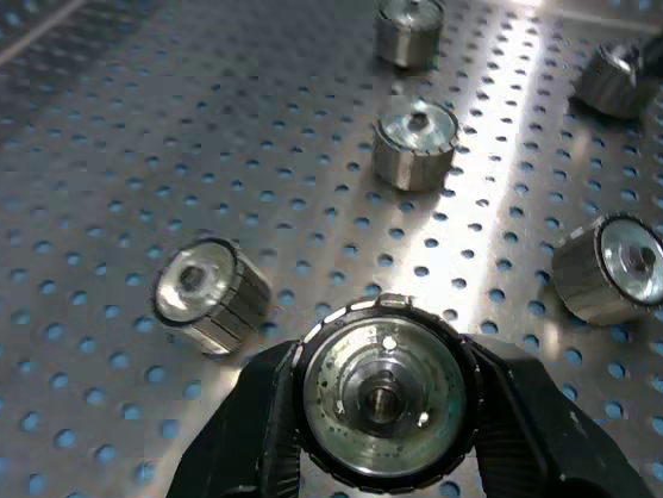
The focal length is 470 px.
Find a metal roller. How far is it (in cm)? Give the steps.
Location: (211, 292)
Edge pixels: (168, 264), (259, 325)
Apparent size = √((259 - 168)² + (325 - 264)²) = 110 px
Physical size ≈ 4.4 cm
Distance from the camera = focal length · physical size / apparent size = 470 · 4.4 / 110 = 18.8 cm
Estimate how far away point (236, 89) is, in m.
0.289
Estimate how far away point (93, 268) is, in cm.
22.3
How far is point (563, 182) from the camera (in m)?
0.246
